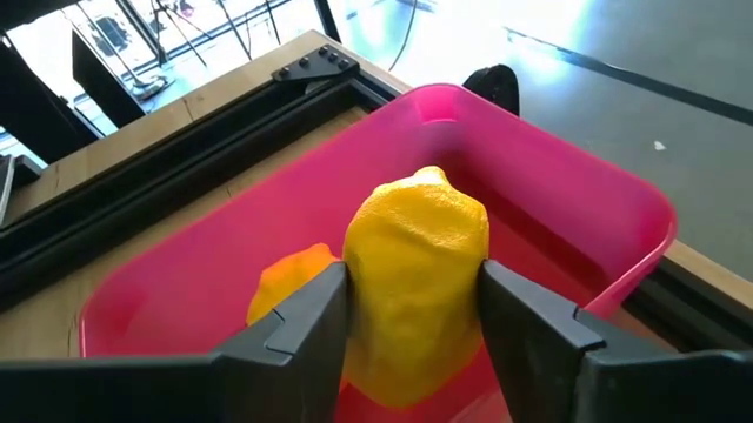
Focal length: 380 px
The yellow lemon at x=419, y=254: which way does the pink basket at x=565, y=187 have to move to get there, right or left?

Left

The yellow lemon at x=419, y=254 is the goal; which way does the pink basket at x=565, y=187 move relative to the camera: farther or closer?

Closer

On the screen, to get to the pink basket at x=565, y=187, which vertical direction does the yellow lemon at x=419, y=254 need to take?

Up

